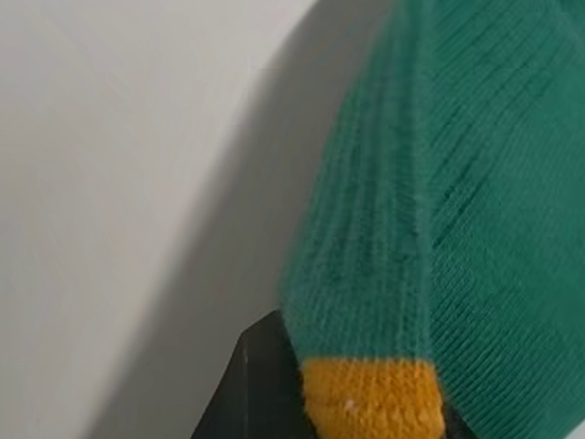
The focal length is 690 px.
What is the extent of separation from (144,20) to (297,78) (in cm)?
2.8

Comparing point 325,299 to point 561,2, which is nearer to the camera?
point 325,299

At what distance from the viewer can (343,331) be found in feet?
0.232

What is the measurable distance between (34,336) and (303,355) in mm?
35

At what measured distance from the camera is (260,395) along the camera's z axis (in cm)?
6.9

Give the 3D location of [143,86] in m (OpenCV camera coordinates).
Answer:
(-0.023, -0.020, 0.107)

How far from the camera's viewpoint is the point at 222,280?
10.0cm

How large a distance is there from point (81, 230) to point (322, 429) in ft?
0.150

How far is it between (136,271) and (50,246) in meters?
0.012

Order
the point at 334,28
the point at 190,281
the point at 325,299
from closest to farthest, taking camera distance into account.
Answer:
the point at 325,299 < the point at 190,281 < the point at 334,28

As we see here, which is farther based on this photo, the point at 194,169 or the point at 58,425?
the point at 194,169

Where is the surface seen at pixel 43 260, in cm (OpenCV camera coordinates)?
(-3.2, 0.5, 8.8)

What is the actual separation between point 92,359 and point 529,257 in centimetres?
6.9

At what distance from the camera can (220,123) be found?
11.2 cm

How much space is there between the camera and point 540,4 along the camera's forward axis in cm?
13.1

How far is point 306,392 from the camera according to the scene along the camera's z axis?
0.225ft

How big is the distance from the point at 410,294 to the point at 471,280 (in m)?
0.036

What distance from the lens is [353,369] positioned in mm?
67

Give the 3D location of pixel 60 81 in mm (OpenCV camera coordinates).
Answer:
(-34, -20, 100)

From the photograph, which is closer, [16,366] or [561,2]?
[16,366]

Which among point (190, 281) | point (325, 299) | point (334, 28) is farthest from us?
point (334, 28)

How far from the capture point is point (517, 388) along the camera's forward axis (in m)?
0.105

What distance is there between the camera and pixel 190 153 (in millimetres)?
107
